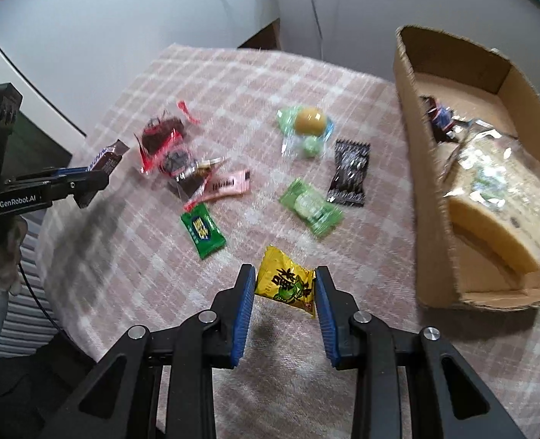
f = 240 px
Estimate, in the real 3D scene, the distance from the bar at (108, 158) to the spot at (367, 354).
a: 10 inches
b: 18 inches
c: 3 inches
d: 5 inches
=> a
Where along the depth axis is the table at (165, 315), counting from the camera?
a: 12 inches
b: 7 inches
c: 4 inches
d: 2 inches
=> b
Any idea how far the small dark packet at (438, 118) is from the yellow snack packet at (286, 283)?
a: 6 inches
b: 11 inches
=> a
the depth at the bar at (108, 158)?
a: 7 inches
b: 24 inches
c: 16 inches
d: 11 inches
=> a
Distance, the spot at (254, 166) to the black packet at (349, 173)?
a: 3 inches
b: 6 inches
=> a
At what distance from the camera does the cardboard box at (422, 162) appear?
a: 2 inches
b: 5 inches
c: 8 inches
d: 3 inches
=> b
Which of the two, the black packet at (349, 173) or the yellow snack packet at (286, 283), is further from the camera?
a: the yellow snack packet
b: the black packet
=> b
